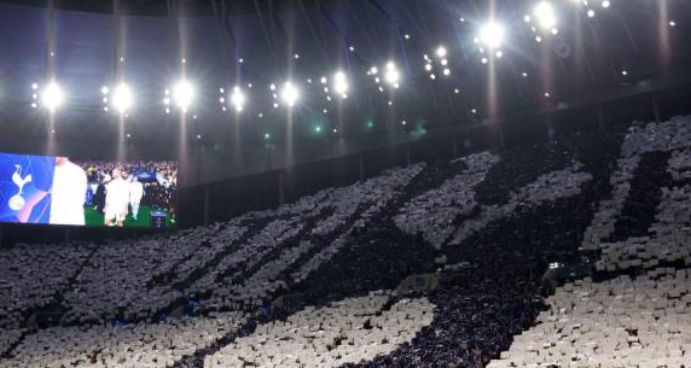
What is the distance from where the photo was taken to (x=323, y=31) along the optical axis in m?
45.6

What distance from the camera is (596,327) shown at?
2668 centimetres

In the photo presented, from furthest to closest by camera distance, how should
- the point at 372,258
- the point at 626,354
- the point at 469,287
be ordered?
the point at 372,258 > the point at 469,287 > the point at 626,354

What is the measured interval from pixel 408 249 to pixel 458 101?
39.9 ft

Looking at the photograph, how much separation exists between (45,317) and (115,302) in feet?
15.3

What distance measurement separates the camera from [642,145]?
41.6m

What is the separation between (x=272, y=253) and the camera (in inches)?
1815

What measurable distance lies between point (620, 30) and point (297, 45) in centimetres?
1986

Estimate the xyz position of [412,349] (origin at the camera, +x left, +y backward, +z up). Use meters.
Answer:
(-2.75, -29.59, -6.83)

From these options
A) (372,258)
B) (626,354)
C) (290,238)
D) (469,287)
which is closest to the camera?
(626,354)

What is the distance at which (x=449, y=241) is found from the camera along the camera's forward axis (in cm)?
3879

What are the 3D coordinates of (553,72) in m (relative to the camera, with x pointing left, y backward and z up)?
(-12.45, -43.37, 6.67)

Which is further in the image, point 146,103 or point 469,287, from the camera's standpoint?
point 146,103

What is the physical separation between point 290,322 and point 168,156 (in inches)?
989

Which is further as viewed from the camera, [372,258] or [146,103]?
[146,103]

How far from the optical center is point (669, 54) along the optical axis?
133 feet

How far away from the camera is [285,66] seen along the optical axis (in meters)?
48.7

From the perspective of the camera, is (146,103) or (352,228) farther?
(146,103)

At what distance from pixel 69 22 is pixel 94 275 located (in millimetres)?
17905

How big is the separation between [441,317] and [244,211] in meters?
28.6

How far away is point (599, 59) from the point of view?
41.7m

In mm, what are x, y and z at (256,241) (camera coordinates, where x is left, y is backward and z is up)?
(6177, -49022, -4024)

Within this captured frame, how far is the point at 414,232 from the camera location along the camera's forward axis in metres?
41.5
